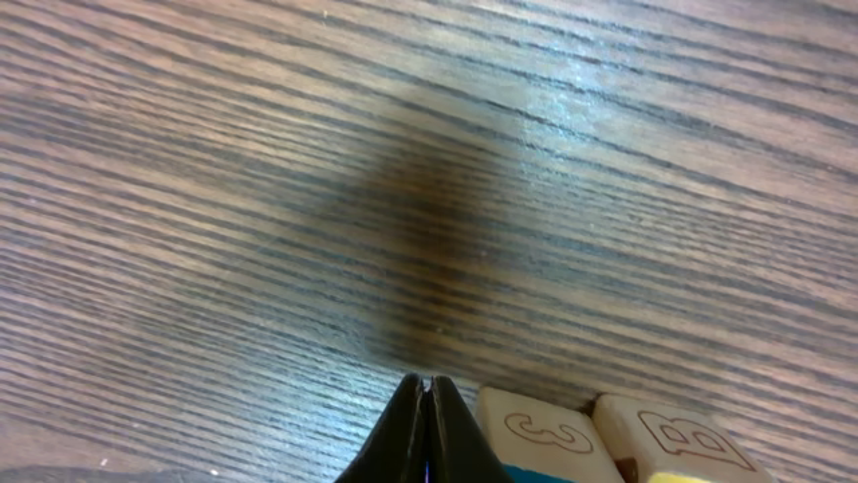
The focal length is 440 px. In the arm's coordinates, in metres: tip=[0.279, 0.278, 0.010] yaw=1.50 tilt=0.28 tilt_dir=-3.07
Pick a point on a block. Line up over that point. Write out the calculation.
Block: at (543, 440)
Going straight down, the gripper lands at: (427, 363)
Offset right in the picture ≈ 0.027 m
Offset up in the picture ≈ -0.008 m
Picture right, in the arm's axes = (cos(yaw), sin(yaw)) = (cos(1.50), sin(1.50)) = (0.071, 0.997)
Picture up, in the arm's axes = (-sin(yaw), cos(yaw)) = (-0.997, 0.071)
Move = offset right × picture right + offset up × picture up = 0.027 × (0.071, 0.997) + (-0.008) × (-0.997, 0.071) = (0.010, 0.026) m
Target = tip + move = (0.279, 0.278) + (0.010, 0.026) = (0.289, 0.304) m
Length of the move = √(0.010² + 0.026²) = 0.028 m
Lined up before the move (within 0.02 m)? 0.028 ≥ 0.02, so no
